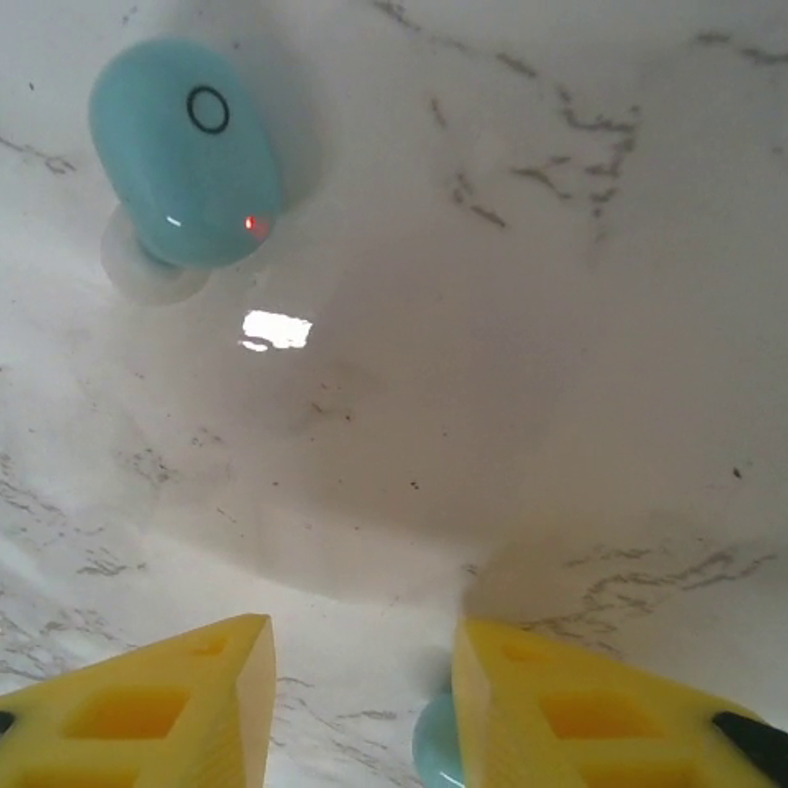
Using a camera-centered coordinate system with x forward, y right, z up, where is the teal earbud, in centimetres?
(5.7, -1.6, 2.1)
